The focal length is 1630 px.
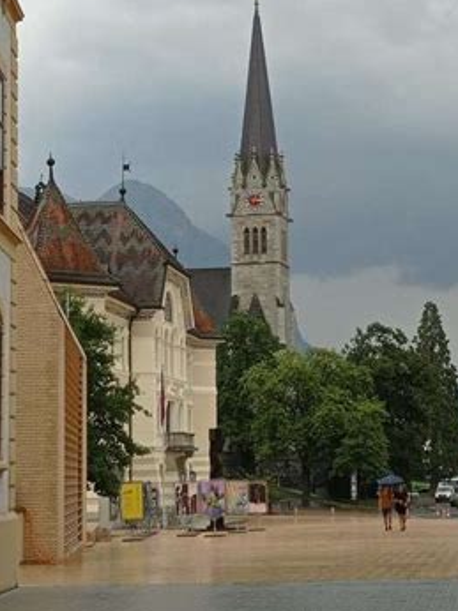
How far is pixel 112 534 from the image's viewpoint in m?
50.8

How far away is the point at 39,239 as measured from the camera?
71.1 m

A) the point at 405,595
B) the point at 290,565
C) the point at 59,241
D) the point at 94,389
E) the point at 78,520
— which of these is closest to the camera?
the point at 405,595

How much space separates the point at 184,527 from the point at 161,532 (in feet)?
18.2

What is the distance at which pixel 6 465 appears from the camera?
24.8 metres

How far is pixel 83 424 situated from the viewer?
3919 centimetres

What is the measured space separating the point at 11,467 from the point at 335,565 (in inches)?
284

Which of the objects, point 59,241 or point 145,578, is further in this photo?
point 59,241

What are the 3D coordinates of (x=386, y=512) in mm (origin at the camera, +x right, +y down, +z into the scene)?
(5335, 7029, 55384)

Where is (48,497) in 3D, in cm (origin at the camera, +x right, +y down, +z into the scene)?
(-349, 371, 3183)

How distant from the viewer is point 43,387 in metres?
31.9

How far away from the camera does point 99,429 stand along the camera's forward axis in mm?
54181

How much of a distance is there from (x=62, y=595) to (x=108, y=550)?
17.0 m

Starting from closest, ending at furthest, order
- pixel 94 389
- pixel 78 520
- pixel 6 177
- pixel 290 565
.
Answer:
pixel 6 177 < pixel 290 565 < pixel 78 520 < pixel 94 389

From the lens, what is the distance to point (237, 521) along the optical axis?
6575 centimetres

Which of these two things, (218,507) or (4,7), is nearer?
(4,7)

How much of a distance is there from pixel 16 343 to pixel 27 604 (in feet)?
37.4

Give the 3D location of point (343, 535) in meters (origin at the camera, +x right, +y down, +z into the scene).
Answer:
(3.40, 6.81, 48.41)

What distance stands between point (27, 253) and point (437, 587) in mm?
11754

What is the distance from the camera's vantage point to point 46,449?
3190cm

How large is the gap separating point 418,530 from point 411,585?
98.8 feet

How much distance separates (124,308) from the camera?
3154 inches

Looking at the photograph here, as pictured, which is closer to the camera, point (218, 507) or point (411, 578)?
point (411, 578)
